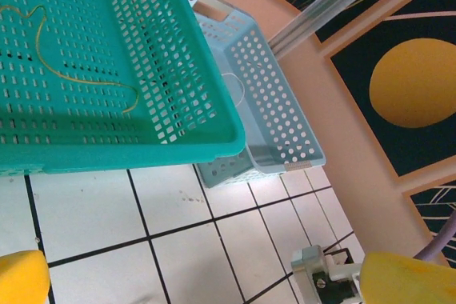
1. Is the gripper more to the left than the teal basket seen at column 122, row 26 is?
[A] Yes [B] No
[B]
2. Need depth of the teal basket seen at column 122, row 26 from the camera.
[A] 1305 mm [B] 403 mm [C] 224 mm [D] 726 mm
[B]
